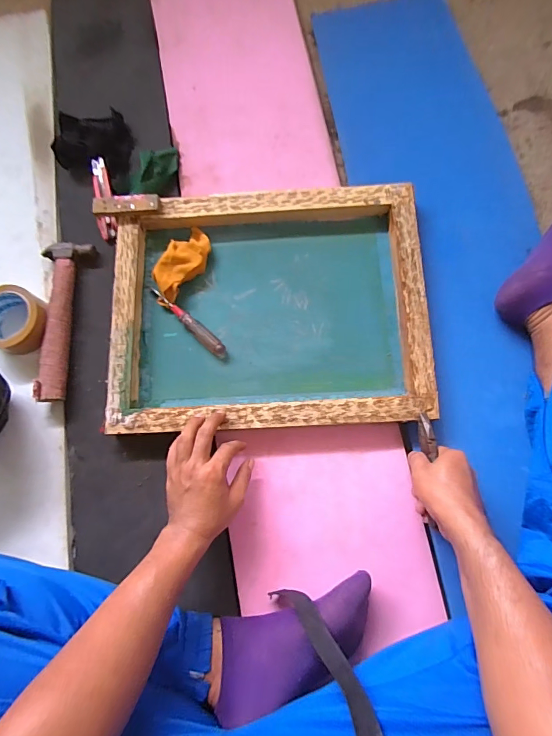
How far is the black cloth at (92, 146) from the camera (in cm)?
70.9
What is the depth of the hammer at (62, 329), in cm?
63.7
